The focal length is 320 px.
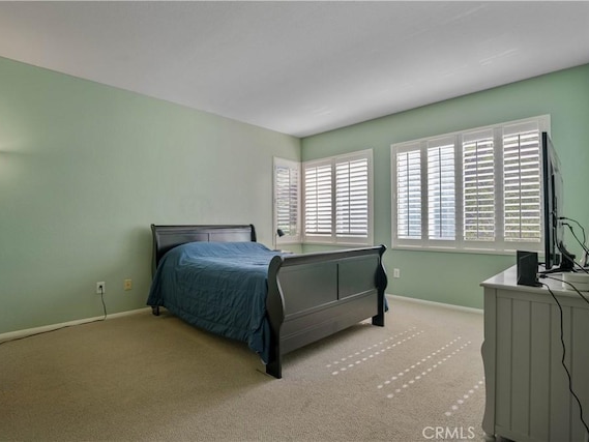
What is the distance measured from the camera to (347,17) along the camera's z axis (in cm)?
237

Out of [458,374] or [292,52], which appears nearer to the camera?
[458,374]

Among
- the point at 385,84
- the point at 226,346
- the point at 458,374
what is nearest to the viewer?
the point at 458,374

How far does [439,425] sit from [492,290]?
0.77m

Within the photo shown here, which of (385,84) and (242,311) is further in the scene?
(385,84)

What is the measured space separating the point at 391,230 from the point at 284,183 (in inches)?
75.1

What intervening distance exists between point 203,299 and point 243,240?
180 cm

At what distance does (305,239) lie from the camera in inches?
218

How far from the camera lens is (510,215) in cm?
350

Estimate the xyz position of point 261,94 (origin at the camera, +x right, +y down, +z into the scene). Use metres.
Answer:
(-0.40, -1.49, 3.76)

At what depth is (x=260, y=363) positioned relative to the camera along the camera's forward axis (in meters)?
2.40

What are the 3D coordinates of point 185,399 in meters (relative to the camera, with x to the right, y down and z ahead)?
(-0.65, 1.07, 1.89)

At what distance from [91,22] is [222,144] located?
88.1 inches

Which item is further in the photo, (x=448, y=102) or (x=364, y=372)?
(x=448, y=102)

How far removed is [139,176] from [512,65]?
4.07m

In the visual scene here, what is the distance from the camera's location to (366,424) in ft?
5.50

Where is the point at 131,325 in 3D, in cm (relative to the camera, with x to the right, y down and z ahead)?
(-168, 108, 321)

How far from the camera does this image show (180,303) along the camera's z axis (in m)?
3.14

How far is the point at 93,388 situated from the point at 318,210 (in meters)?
3.96

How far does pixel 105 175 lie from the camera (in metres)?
3.41

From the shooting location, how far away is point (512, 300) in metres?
1.52

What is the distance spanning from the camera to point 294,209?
5505 mm

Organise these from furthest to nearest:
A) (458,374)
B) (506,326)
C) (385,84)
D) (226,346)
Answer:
(385,84) → (226,346) → (458,374) → (506,326)
